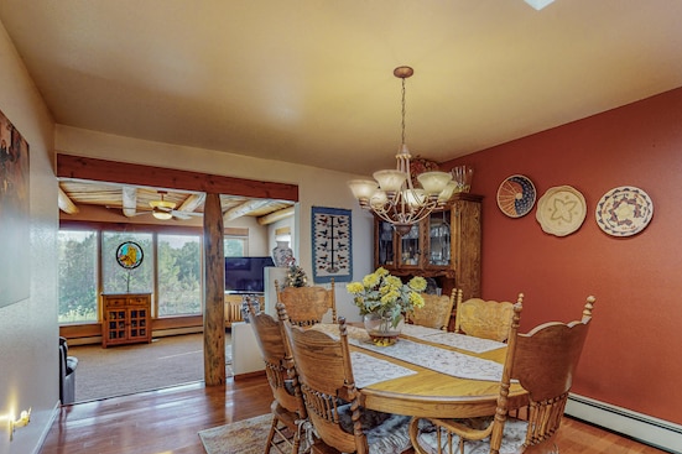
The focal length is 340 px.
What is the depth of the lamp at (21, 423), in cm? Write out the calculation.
Endpoints: (30, 407), (10, 440)
Real size ≈ 22.1 cm
Apparent size = √((30 - 10)² + (440 - 407)²) = 39 px
Distance = focal length · real size / apparent size = 340 · 22.1 / 39 = 192.7 cm
